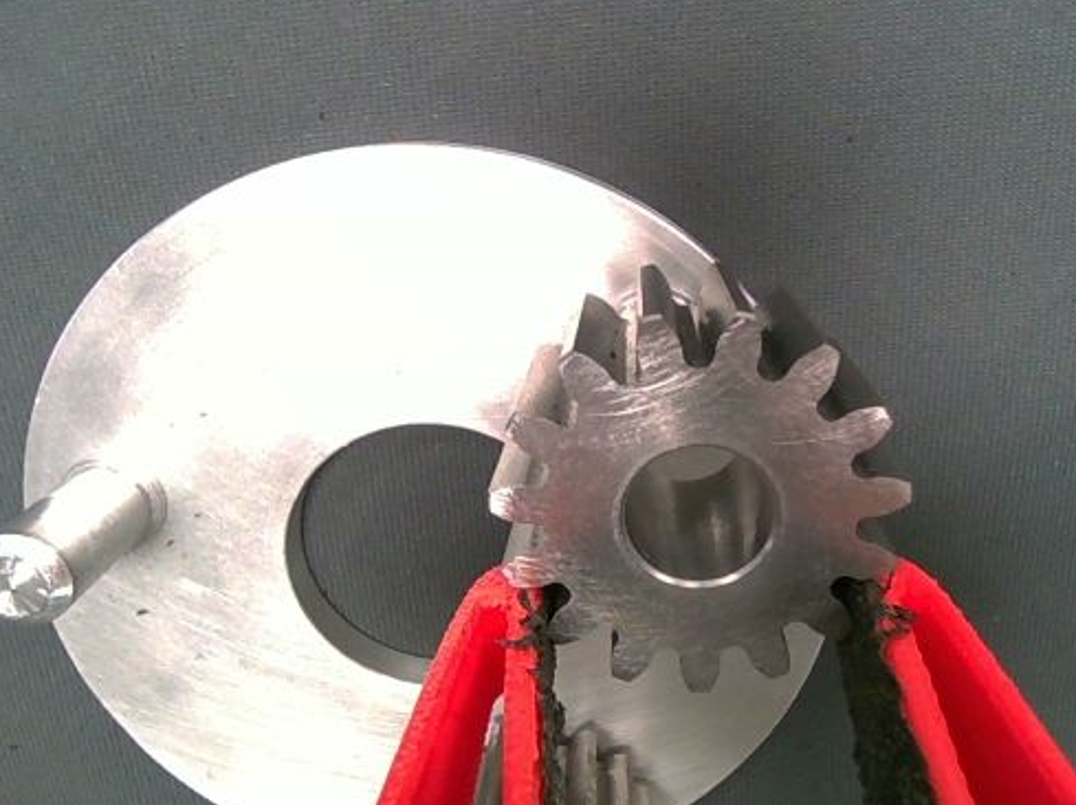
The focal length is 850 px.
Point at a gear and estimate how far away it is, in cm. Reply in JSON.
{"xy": [630, 429], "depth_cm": 8.0}
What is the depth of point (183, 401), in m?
0.133
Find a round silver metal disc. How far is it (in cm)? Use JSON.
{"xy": [346, 293], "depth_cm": 12.8}
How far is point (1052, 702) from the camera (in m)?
0.163
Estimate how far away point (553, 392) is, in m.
0.087
